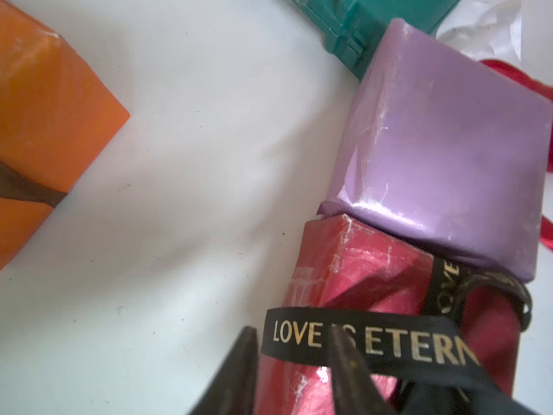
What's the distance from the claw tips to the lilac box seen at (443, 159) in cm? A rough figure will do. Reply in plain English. About 13 cm straight-line.
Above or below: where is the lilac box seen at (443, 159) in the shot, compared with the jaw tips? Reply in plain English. In the shot, the lilac box seen at (443, 159) is above the jaw tips.
